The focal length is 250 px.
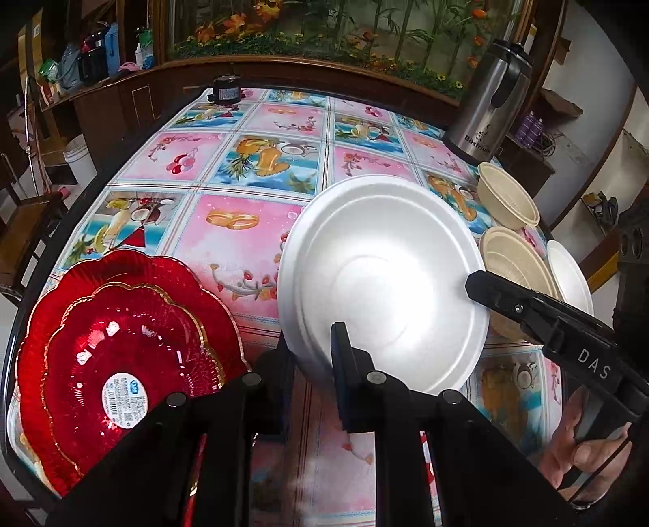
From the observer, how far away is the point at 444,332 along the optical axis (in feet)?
0.471

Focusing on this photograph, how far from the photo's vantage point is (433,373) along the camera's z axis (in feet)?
0.435

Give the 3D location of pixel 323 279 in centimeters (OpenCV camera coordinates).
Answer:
(0.6, 0.7, 13.5)

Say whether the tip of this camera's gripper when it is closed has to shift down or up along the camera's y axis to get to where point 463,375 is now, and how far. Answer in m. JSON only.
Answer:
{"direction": "down", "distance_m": 0.033}

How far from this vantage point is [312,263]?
0.419ft

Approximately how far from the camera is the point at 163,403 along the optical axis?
2.38 inches

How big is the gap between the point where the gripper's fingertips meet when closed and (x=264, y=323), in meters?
0.067

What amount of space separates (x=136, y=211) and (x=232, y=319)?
201 mm

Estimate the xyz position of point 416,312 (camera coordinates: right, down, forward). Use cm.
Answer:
(6.8, 3.1, 15.2)

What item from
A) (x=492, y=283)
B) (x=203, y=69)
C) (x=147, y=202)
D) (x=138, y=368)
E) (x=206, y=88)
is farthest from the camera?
(x=203, y=69)

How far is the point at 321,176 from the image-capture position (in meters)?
0.299

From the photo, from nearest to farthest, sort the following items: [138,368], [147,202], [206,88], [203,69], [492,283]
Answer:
1. [492,283]
2. [138,368]
3. [147,202]
4. [206,88]
5. [203,69]

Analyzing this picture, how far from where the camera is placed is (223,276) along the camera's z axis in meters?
0.203

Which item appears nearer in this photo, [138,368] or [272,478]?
[272,478]

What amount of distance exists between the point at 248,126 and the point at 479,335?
0.413 metres

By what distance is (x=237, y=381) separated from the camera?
0.076 metres

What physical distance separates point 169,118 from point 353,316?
48.4 centimetres

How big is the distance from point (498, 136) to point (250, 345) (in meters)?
0.589

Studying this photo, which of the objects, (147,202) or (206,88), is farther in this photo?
(206,88)

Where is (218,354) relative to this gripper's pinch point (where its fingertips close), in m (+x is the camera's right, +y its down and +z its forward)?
(-0.056, 0.018, 0.006)

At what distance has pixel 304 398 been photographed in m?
0.158

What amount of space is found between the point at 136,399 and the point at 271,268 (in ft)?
0.519

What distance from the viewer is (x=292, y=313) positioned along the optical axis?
0.347 feet

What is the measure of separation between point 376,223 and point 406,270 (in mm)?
38

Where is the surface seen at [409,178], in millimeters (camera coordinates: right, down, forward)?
(143, -129, 333)

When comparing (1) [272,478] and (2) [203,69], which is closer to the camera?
(1) [272,478]

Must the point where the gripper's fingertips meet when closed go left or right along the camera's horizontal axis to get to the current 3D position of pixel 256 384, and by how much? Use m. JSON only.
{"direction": "left", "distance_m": 0.018}
